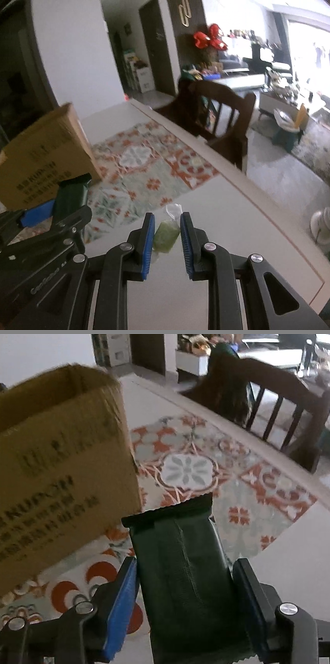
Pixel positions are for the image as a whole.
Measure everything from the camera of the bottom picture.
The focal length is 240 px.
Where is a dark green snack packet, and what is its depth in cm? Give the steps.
Position in the image: (189, 581)
Endpoints: (143, 599), (231, 575)
Span in pixels = √((231 - 143)² + (599 - 575)²) = 91 px
Real span ≈ 4.5 cm
Distance from the camera = focal length × real span / span in pixels = 240 × 4.5 / 91 = 11.9 cm
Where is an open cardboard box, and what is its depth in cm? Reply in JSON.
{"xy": [17, 487], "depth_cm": 14.6}
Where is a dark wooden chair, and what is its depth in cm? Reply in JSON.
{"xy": [288, 386], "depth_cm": 44.9}
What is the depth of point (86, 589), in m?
0.207
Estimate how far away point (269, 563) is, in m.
0.227
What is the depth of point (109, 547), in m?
0.241
